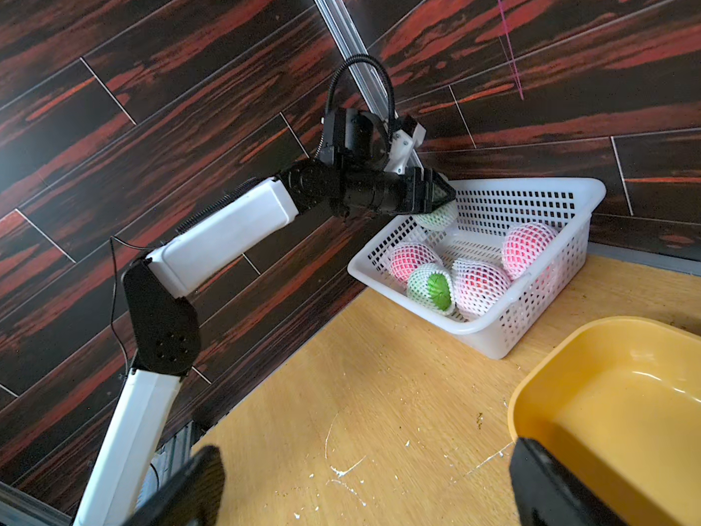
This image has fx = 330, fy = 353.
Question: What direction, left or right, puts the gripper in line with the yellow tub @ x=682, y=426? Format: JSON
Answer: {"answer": "right"}

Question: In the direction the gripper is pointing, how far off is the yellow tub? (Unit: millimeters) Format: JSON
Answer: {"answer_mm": 135}

